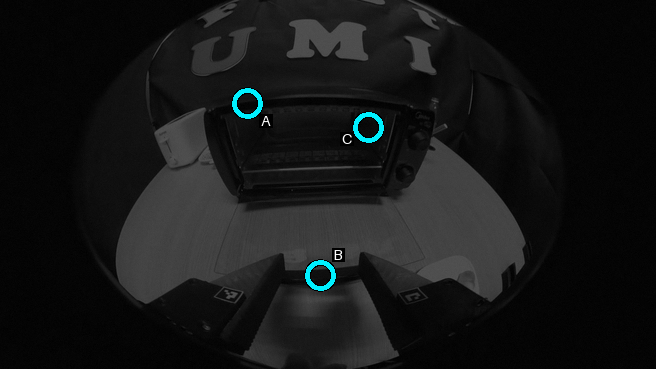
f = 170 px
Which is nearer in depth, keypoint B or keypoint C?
keypoint B

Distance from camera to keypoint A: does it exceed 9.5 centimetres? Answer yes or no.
yes

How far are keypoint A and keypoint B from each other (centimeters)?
about 25 centimetres

